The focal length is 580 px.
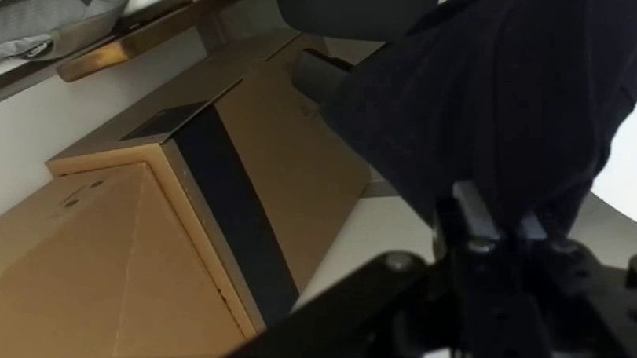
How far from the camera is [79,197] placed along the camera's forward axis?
1186 millimetres

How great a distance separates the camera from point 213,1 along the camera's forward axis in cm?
117.5

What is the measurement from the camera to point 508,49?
0.490 ft

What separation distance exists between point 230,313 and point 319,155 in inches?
19.87

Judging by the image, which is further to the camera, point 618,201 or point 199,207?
point 199,207

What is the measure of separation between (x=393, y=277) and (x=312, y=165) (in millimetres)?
1510

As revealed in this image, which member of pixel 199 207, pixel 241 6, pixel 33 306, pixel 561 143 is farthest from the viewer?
pixel 241 6

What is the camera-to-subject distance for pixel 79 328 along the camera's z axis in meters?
1.11

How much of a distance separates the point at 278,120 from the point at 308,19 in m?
0.36

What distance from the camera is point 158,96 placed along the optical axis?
1553 mm

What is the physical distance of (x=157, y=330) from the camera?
1.24 meters

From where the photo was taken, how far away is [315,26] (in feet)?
3.97

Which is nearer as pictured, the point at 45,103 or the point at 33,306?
the point at 33,306

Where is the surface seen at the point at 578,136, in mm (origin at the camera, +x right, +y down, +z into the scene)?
(67, -11, 143)

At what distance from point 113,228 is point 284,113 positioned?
545 mm

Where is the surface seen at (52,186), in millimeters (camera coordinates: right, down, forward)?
(-566, 14, 1306)

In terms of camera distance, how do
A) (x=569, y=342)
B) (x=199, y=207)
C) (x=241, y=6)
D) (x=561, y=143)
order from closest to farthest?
(x=569, y=342)
(x=561, y=143)
(x=199, y=207)
(x=241, y=6)

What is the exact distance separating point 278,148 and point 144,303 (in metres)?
0.50

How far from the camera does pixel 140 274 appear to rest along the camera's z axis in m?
1.21

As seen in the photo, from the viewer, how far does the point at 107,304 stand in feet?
3.78

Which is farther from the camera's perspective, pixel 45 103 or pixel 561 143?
pixel 45 103

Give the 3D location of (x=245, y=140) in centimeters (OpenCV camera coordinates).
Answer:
(-17.1, -9.2, 139.6)

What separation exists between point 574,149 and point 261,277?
1.32 metres
